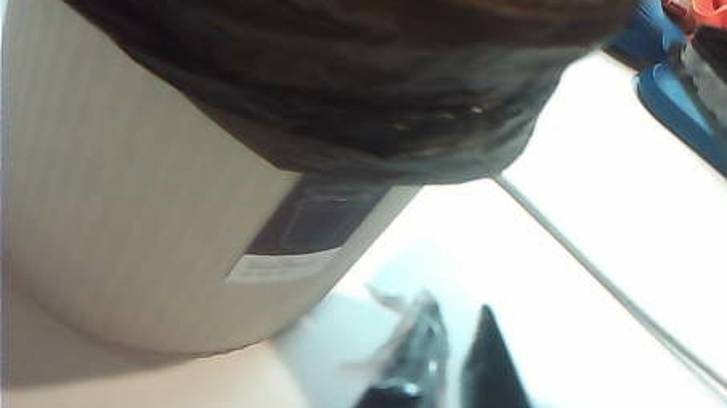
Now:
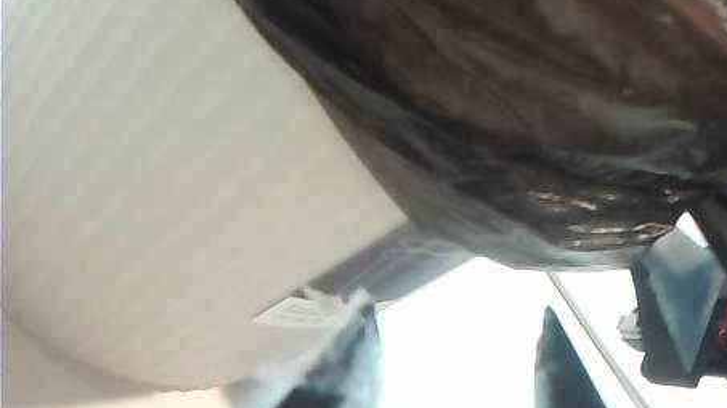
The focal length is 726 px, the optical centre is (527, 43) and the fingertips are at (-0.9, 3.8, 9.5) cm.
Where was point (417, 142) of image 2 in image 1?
[251, 107]
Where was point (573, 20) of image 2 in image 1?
out of view
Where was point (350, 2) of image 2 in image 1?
[176, 20]
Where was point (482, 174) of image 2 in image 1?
[302, 119]
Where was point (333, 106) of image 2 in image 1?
[193, 98]
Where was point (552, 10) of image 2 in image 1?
out of view
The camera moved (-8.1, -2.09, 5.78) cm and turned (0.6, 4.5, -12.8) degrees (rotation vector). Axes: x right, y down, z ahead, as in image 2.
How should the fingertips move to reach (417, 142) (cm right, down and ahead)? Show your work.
In image 1: (251, 107)
Lens distortion: small
With the camera's turn undone = (251, 107) rotated by (-0.6, -4.5, 12.8) degrees = (175, 45)
Disparity in x = 175 - 417 = -242 px
Pixels from centre = 175 - 527 = -352 px
Depth = (focal length * move right - pixels from centre * move ahead) / disparity = (726 * (-8.1) - (-352) * 5.78) / (-242) = (-5880.6 - (-2034.56)) / (-242) = -3846.04 / (-242) = 15.9 cm
Right of the camera = (x - centre x) * depth / focal length = (417 - 527) * 15.9 / 726 = -2.4 cm
Down from the camera = (y - centre y) * depth / focal length = (142 - 43) * 15.9 / 726 = 2.2 cm
From the fingertips = (right, down, depth) - fingertips = (-2.4, 2.2, 15.9) - (-0.9, 3.8, 9.5) = (-1.5, -1.6, 6.4) cm
Between the fingers? no
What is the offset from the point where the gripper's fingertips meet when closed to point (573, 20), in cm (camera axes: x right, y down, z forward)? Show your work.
In image 1: out of view, so can't triangulate
Depth by eye ≈ 13.7 cm
Right of the camera = (x - centre x) * depth / focal length = (573 - 527) * 13.7 / 726 = 0.9 cm
Down from the camera = (y - centre y) * depth / focal length = (20 - 43) * 13.7 / 726 = -0.4 cm
From the fingertips = (right, down, depth) - fingertips = (0.9, -0.4, 13.7) - (-0.9, 3.8, 9.5) = (1.8, -4.2, 4.2) cm
Between the fingers? no
